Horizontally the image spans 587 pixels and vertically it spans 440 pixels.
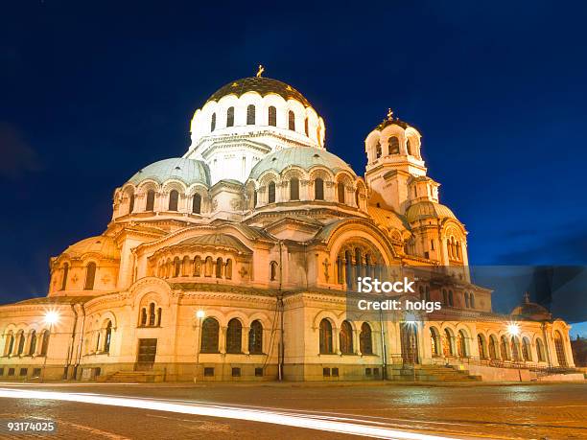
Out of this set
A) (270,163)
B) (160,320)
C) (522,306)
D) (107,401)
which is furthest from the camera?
(522,306)

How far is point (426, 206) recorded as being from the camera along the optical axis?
48344 mm

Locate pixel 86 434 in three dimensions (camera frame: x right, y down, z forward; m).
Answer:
(-2.85, 2.97, 6.50)

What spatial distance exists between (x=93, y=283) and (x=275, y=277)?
14421 mm

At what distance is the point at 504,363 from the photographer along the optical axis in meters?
37.6

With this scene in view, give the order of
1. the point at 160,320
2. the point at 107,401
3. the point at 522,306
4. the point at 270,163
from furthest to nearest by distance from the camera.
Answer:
the point at 522,306 → the point at 270,163 → the point at 160,320 → the point at 107,401

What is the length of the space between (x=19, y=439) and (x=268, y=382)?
837 inches

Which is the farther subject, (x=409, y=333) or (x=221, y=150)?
(x=221, y=150)

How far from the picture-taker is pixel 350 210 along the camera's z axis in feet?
121

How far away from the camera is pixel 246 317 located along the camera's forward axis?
27.8 m

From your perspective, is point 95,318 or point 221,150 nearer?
point 95,318

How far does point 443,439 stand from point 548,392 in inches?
561

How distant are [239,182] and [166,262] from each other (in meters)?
12.0

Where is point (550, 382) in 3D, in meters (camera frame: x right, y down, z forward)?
(15.18, 9.65, 27.89)

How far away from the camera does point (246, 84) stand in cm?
4791

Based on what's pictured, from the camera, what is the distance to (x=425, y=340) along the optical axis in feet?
102

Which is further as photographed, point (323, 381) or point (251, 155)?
point (251, 155)

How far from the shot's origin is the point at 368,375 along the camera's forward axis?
29328mm

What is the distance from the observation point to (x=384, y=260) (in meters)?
34.5

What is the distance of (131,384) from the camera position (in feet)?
69.5

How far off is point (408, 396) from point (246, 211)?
85.9ft

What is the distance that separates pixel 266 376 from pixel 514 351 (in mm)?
24893

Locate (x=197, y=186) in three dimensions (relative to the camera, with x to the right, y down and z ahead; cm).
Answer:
(-818, -285, 4000)
